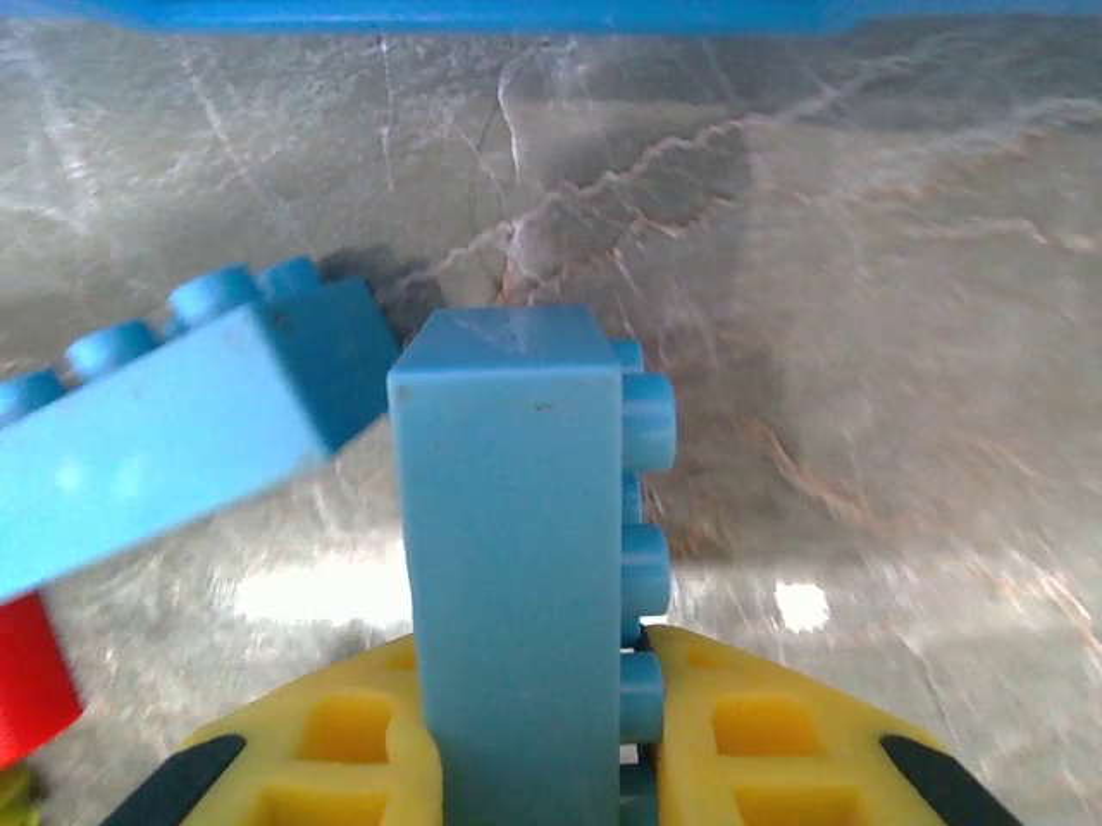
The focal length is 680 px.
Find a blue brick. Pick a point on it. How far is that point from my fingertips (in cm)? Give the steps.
Where the fingertips would meet: pixel (560, 660), depth: about 9.3 cm
Blue brick: pixel (185, 420), depth: about 7.6 cm
Ahead = object depth - fingertip depth = 7.6 - 9.3 = -1.7 cm
Right of the fingertips: about -4.3 cm
Down from the fingertips: about -3.4 cm
Straight-line distance = sqrt(ahead^2 + right^2 + down^2) = sqrt((-1.7)^2 + (-4.3)^2 + (-3.4)^2) = 5.7 cm
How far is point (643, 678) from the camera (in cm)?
6.9
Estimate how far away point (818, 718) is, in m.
0.065
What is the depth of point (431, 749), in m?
0.062
